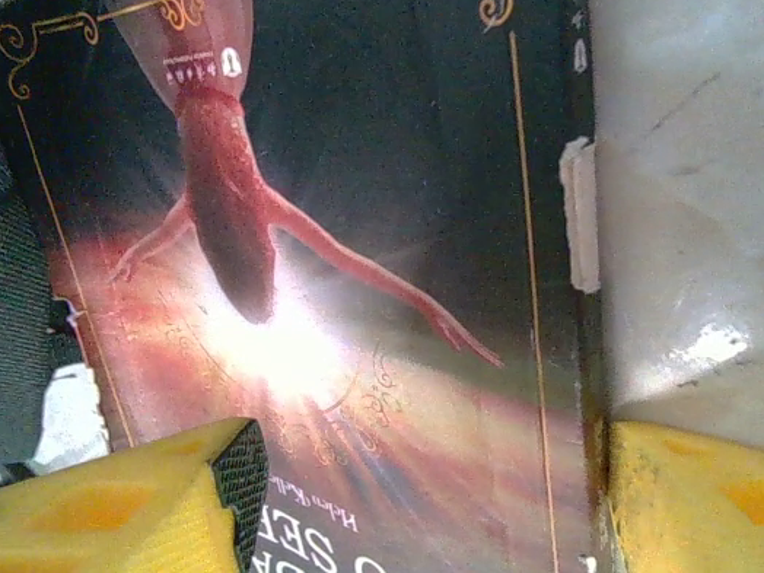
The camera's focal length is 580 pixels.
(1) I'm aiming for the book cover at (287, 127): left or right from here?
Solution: left
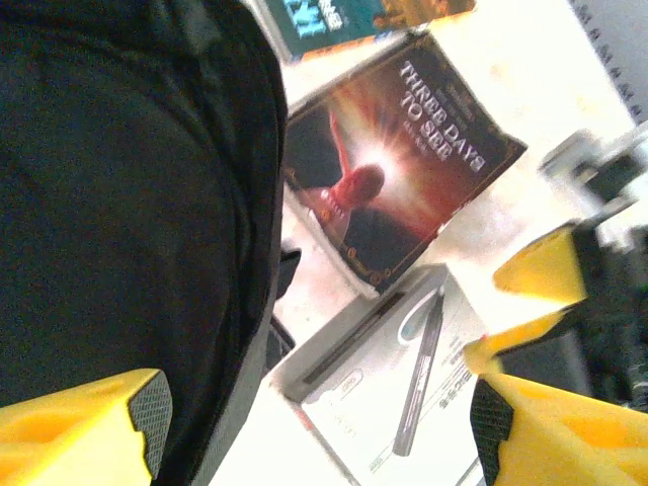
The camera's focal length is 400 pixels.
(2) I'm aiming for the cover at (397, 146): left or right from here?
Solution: right
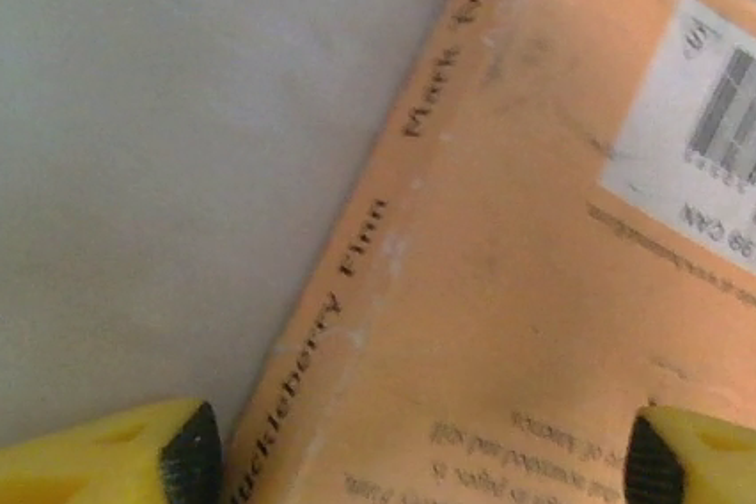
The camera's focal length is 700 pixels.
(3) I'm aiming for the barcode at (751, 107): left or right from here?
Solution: right
